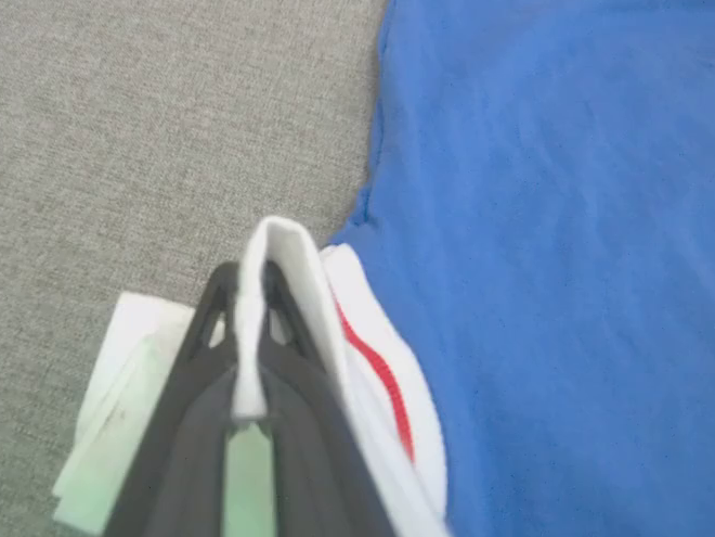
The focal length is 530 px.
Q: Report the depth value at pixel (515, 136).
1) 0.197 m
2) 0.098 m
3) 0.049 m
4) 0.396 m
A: 1
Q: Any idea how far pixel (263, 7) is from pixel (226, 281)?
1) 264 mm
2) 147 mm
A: 2
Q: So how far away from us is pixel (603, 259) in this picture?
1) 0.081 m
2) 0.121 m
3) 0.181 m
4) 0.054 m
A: 3
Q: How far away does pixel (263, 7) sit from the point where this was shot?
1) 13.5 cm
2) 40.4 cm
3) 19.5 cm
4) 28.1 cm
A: 3
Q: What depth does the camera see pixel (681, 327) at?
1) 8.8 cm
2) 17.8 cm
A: 2
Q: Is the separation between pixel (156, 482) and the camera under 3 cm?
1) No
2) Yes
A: 1
